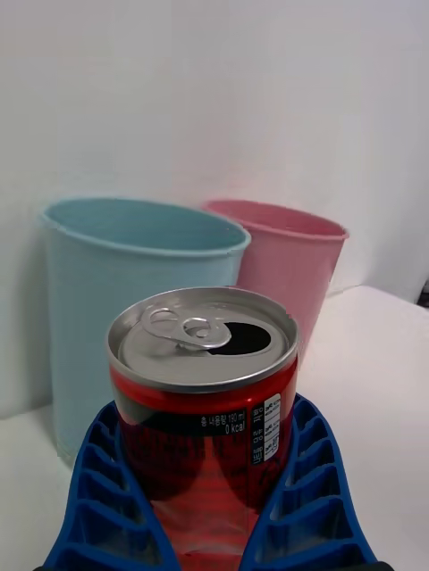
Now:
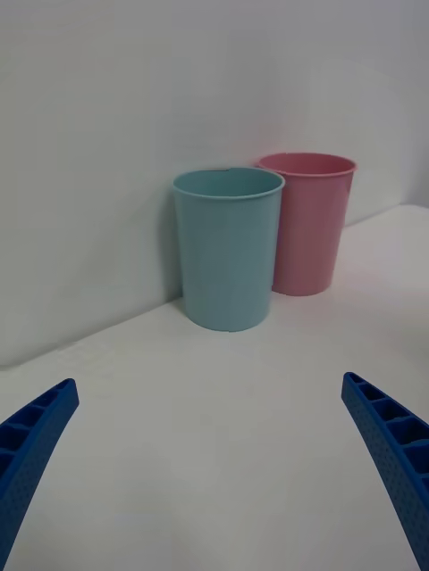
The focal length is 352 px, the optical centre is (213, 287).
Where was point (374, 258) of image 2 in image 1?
[343, 350]
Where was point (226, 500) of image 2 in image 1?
out of view
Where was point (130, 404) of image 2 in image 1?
out of view
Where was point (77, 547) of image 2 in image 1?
out of view
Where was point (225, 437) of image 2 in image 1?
out of view
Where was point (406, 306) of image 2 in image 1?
[400, 438]
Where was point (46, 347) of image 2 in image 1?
out of view
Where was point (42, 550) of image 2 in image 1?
out of view
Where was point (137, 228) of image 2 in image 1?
out of view
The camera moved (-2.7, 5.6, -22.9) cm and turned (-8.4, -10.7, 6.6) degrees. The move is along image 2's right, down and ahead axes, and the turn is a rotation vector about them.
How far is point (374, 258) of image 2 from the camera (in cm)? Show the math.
In image 1: (343, 350)
Lens distortion: small
Without the rotation = (343, 350) rotated by (8.4, 10.7, -6.6) degrees = (426, 281)
Shift in x = 426 − 374 = 52 px
Pixels from centre = 426 − 213 = 213 px
Depth = (focal length × move right − pixels from centre × move ahead) ÷ shift = (352 × (-2.7) − 213 × (-22.9)) ÷ 52 = (-950.4 − (-4877.7)) ÷ 52 = 3927.3 ÷ 52 = 75.5 cm
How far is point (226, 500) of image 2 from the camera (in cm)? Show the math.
In image 1: out of view, so can't triangulate
Estimated depth ≈ 34.2 cm
